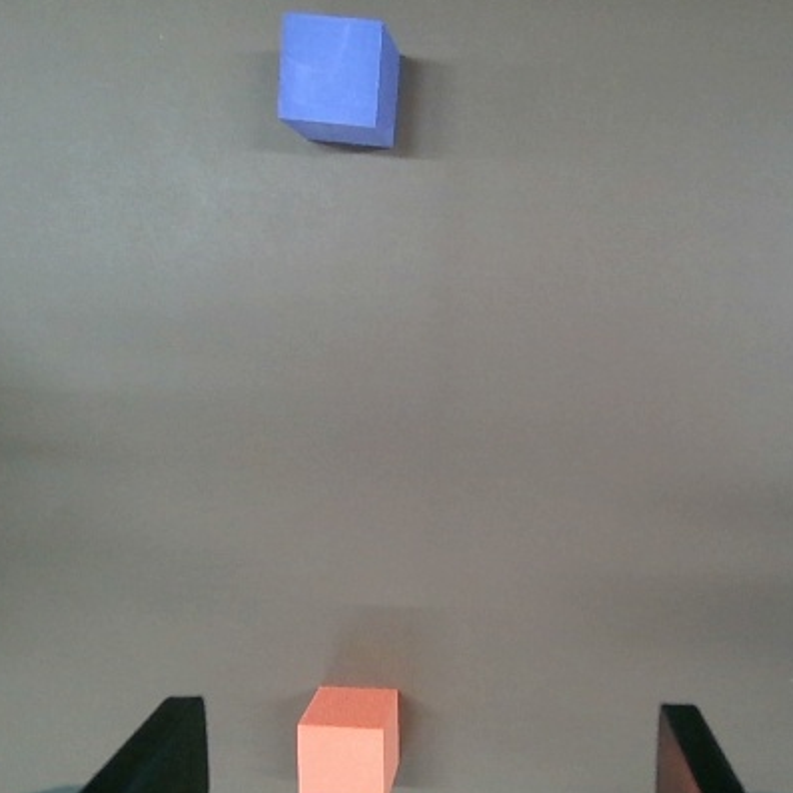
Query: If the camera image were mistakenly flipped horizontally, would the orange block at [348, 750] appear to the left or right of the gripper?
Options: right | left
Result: right
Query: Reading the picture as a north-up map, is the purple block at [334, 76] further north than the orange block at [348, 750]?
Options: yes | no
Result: yes
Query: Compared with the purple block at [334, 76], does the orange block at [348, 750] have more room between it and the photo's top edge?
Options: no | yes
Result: yes
